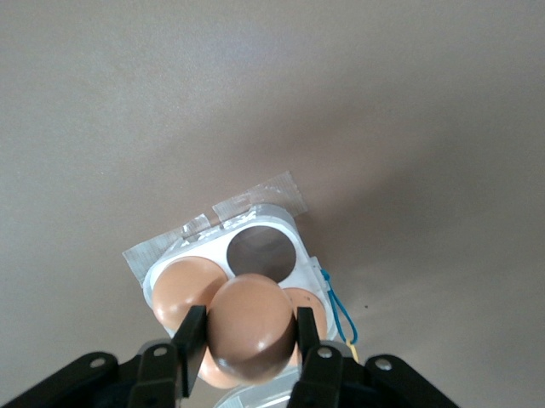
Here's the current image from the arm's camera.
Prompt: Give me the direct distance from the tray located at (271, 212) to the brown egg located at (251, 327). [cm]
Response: The 3D distance between the tray located at (271, 212) and the brown egg located at (251, 327) comes to 7.9 centimetres.

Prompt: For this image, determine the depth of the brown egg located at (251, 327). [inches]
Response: The brown egg located at (251, 327) lies at roughly 5.5 inches from the camera.

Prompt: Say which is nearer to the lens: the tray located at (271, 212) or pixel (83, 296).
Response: Of pixel (83, 296) and the tray located at (271, 212), the one nearer the lens is the tray located at (271, 212).

